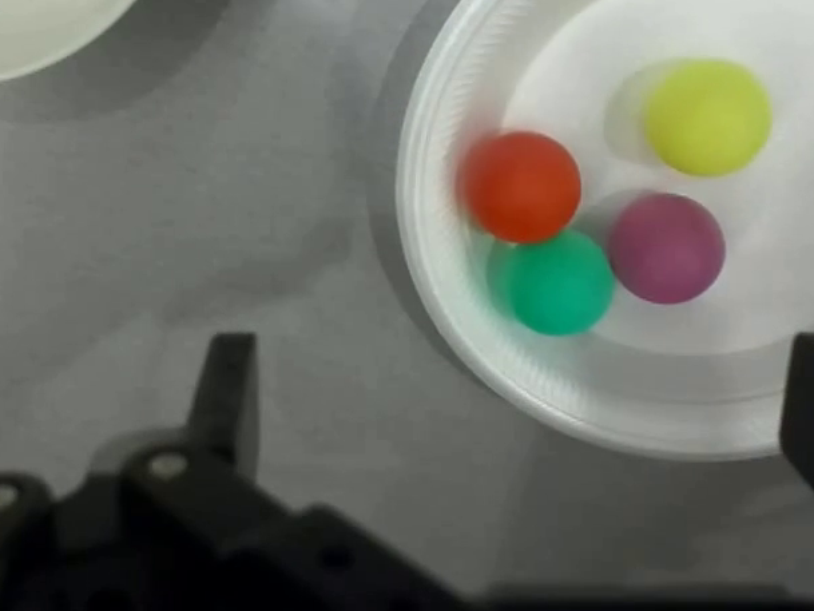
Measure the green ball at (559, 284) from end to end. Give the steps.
Actual size ≈ 4.4 cm
Edges: (494, 299), (612, 272)
Apparent size = √((612 − 494)² + (299 − 272)²) = 121 px
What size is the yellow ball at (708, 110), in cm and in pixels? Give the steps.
Actual size ≈ 3.9 cm
Edges: (708, 60), (708, 175)
Apparent size = 175 − 60 = 115 px
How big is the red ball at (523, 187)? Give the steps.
Actual size ≈ 4.2 cm
Edges: (459, 187), (580, 187)
Apparent size = 580 − 459 = 121 px
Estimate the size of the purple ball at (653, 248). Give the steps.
Actual size ≈ 3.9 cm
Edges: (608, 248), (725, 248)
Apparent size = 725 − 608 = 117 px
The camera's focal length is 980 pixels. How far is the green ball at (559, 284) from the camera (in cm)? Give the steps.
Depth = focal length × actual size / apparent size = 980 × 4.4 / 121 = 35.6 cm
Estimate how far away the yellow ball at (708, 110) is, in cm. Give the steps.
Depth = focal length × actual size / apparent size = 980 × 3.9 / 115 = 33.2 cm
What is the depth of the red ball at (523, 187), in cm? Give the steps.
Depth = focal length × actual size / apparent size = 980 × 4.2 / 121 = 34.0 cm
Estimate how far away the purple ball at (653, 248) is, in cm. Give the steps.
Depth = focal length × actual size / apparent size = 980 × 3.9 / 117 = 32.7 cm
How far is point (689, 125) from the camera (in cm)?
32.6
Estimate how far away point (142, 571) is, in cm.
11.4
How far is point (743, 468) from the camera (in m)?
0.417
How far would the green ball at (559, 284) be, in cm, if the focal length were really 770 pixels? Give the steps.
Depth = focal length × actual size / apparent size = 770 × 4.4 / 121 = 28.0 cm
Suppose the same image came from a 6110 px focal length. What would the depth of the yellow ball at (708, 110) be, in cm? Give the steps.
Depth = focal length × actual size / apparent size = 6110 × 3.9 / 115 = 207.2 cm
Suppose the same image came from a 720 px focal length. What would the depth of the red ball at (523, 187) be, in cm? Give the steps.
Depth = focal length × actual size / apparent size = 720 × 4.2 / 121 = 25.0 cm
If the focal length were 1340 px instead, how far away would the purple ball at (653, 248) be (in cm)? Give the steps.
Depth = focal length × actual size / apparent size = 1340 × 3.9 / 117 = 44.7 cm
